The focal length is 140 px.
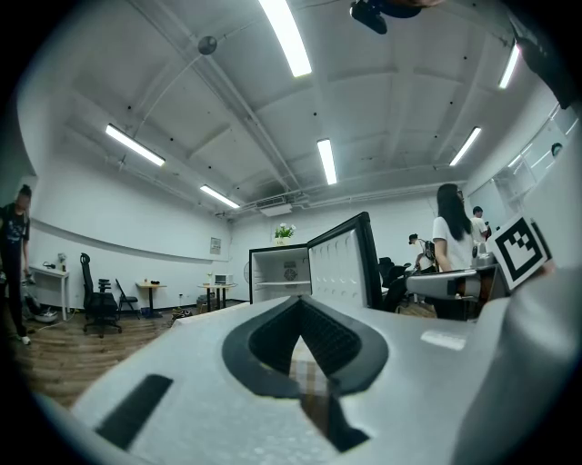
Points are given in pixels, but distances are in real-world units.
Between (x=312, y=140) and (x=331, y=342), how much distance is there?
321.9 cm

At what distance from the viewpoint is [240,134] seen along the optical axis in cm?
207.3

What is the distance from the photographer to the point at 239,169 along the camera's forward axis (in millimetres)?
3045

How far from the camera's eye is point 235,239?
4.794m

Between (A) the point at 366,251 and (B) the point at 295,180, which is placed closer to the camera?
(A) the point at 366,251

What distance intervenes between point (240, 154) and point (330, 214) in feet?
9.281

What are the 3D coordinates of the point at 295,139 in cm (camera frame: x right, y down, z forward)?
(2.7, -189.1, 250.6)

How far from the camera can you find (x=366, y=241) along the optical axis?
34.9 centimetres

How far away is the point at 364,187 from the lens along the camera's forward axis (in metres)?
3.690

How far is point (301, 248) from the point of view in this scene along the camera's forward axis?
30.43 inches

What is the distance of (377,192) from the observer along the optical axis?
3067 mm

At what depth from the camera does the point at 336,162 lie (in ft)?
10.606

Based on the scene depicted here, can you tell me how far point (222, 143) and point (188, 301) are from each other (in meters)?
4.063

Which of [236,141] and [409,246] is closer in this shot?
[236,141]

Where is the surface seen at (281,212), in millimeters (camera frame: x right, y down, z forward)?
(-384, -577, 4248)

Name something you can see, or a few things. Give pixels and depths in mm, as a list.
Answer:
- fridge [277, 272]: 982 mm

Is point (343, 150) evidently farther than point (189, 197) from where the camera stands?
No

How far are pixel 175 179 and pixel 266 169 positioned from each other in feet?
7.727
